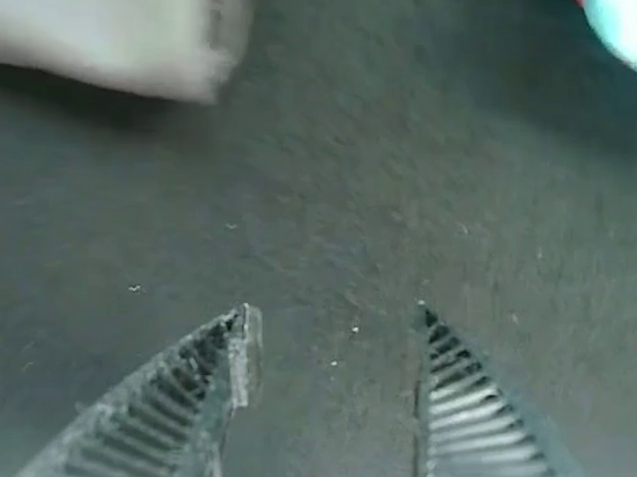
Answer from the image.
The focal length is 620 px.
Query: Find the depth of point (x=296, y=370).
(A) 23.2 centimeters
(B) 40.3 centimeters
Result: A
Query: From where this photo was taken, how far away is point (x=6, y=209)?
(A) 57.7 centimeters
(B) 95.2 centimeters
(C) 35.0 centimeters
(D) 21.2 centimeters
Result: D
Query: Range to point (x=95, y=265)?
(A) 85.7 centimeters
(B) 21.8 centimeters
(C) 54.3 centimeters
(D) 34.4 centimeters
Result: B
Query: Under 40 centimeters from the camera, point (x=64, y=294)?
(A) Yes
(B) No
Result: A
